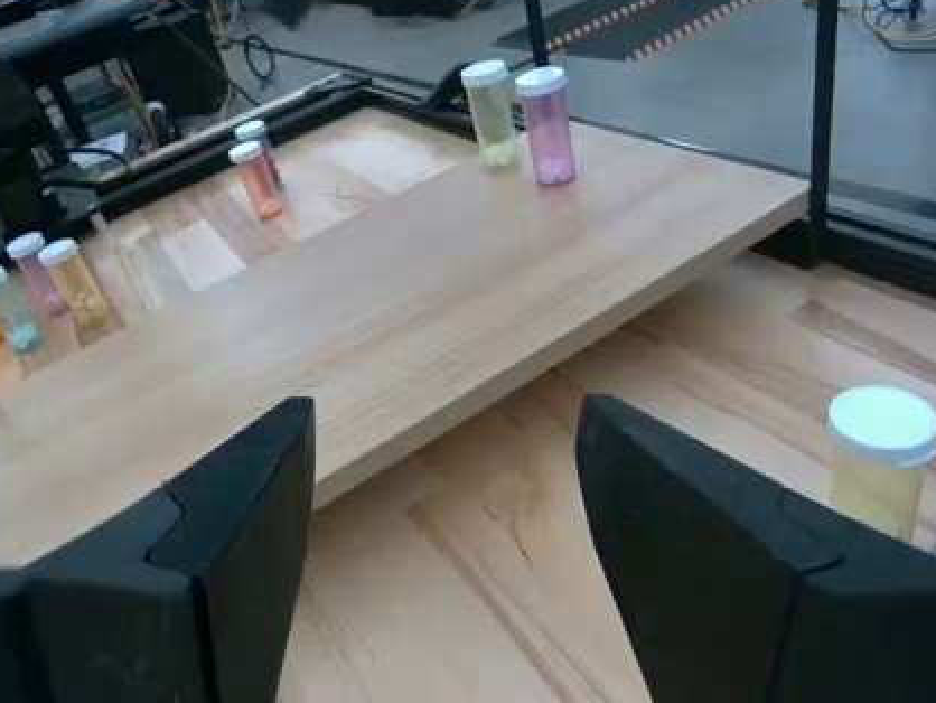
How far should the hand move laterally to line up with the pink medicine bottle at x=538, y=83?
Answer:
right 6.9 cm
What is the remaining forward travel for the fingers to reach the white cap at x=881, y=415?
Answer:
approx. 8.4 cm
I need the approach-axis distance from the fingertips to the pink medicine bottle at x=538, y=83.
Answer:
approx. 30.2 cm
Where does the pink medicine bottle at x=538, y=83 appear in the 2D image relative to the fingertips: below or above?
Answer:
above
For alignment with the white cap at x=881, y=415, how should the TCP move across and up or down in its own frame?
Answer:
right 12.9 cm; down 4.6 cm
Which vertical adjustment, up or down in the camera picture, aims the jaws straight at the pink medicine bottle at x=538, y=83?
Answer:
up
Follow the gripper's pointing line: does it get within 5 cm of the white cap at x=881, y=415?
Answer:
no
